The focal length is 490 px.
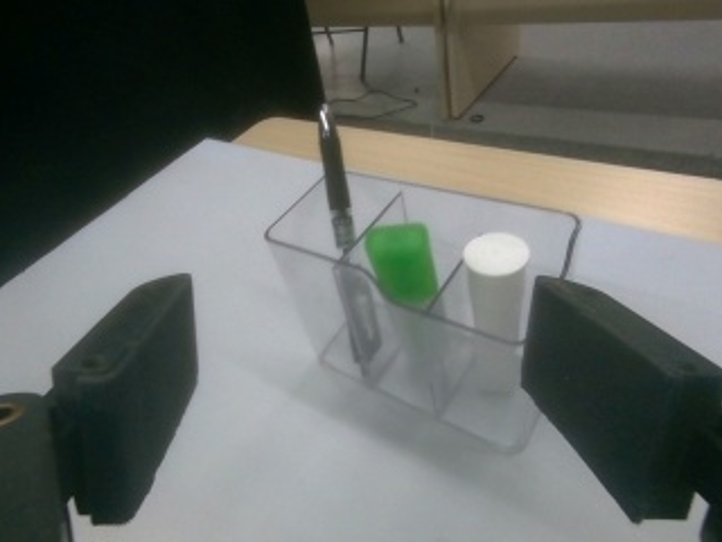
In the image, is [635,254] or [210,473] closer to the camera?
[210,473]

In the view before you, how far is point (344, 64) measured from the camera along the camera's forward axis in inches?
94.45

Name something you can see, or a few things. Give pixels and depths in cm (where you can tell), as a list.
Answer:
- white-capped marker (495, 276): 20.8 cm
- black pen (341, 226): 25.7 cm
- clear organizer (425, 339)
- green-capped marker (402, 263): 19.0 cm

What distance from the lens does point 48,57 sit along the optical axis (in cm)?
98.9

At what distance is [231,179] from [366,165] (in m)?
0.137

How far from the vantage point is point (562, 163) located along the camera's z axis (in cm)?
44.2

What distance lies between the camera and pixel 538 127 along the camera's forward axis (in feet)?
5.629

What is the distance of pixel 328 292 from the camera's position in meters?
0.235

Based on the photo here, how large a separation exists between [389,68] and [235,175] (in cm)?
196.0

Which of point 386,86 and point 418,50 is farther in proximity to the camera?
point 418,50

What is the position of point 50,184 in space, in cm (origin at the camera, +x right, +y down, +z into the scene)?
(-70.5, -19.8, 104.8)

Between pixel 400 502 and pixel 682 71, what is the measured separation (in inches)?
82.38

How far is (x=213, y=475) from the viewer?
0.259 meters

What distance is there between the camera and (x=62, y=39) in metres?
1.004

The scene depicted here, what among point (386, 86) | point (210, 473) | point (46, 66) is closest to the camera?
point (210, 473)

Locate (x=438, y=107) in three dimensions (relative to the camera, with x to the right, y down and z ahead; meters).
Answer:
(0.282, -0.605, 1.847)

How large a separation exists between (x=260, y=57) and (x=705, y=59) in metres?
1.580

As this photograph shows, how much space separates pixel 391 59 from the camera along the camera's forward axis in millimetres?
2332
